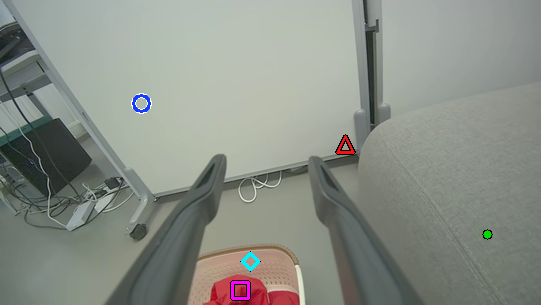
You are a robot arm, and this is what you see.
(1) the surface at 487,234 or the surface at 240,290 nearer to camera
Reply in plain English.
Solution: Comparing the surface at 487,234 and the surface at 240,290, the smaller distance from the camera belongs to the surface at 487,234.
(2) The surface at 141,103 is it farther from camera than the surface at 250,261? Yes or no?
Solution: Yes.
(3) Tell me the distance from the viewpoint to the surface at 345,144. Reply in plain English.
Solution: By my estimate, the surface at 345,144 is 78.1 centimetres from the camera.
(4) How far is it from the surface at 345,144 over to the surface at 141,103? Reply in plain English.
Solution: As the crow flies, the surface at 345,144 to the surface at 141,103 is 75.4 centimetres.
